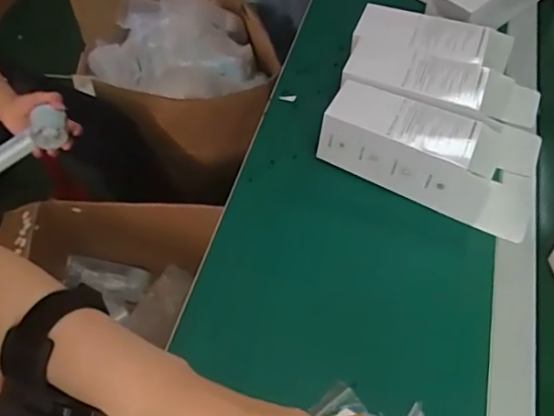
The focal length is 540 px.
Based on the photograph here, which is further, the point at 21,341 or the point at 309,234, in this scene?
the point at 309,234

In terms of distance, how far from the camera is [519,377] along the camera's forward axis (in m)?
0.59

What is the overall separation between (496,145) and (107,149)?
780 mm

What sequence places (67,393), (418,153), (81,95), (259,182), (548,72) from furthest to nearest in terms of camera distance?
(81,95) > (548,72) > (259,182) > (418,153) > (67,393)

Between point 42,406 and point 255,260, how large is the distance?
0.34m

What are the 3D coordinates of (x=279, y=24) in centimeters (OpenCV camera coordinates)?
(0.7, -43.4, 124.7)

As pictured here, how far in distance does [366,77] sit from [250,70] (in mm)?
692

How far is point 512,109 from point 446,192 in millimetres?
172

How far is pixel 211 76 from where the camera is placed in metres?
1.16

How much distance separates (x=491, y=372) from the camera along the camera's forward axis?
58.7 cm

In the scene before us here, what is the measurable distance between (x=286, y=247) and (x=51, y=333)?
35.2 centimetres

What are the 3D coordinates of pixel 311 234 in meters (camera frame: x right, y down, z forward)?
(0.040, 0.028, 0.620)

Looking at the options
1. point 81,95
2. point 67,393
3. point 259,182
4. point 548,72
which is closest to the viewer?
point 67,393

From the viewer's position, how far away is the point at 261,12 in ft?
4.07

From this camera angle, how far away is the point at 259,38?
1.26 m

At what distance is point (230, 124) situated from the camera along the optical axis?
104.2 centimetres

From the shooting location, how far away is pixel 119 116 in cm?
109.2

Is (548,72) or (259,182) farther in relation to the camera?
(548,72)

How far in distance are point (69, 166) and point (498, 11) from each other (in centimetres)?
84.8

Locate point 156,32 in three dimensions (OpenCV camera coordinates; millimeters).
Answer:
(-295, -434, 1313)

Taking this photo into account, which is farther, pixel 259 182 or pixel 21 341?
pixel 259 182

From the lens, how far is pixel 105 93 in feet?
3.49

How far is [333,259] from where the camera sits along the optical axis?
0.62 meters
